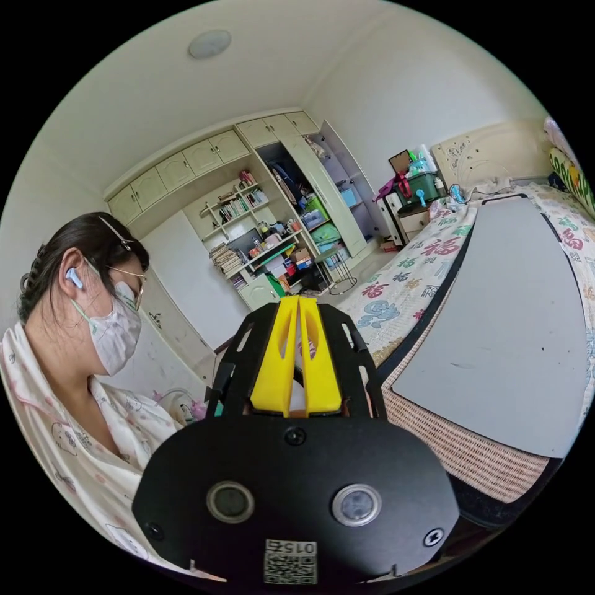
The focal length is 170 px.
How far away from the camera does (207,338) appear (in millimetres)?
3507

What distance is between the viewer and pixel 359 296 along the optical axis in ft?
3.424

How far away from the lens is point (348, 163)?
2.897m

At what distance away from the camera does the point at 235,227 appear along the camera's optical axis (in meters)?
3.337

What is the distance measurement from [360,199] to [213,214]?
3230mm

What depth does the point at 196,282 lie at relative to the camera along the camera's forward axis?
10.758 ft

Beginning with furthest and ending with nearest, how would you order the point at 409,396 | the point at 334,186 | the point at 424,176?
the point at 334,186, the point at 424,176, the point at 409,396

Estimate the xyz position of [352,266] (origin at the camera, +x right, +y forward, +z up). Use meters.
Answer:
(1.293, 3.574, 0.783)

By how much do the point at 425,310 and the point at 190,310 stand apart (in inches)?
151.20

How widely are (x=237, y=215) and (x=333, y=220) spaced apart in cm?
195.7

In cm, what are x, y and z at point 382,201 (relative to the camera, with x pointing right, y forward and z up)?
(158.4, 255.2, 180.1)

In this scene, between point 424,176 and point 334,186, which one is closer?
point 424,176

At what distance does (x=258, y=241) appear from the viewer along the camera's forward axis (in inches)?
128.73

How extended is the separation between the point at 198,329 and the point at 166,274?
1365 mm

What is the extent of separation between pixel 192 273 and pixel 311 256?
8.123ft

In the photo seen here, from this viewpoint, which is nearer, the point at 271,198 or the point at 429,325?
the point at 429,325

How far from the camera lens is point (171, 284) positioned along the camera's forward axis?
310.0cm

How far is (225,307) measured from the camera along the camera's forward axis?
11.631 ft

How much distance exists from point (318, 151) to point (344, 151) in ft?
1.861

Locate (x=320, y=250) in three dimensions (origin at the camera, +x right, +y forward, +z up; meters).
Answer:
(0.564, 3.414, 1.078)

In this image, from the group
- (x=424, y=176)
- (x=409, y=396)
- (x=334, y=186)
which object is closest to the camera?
(x=409, y=396)

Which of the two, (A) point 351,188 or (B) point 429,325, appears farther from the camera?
(A) point 351,188

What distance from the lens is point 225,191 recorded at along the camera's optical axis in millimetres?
3173
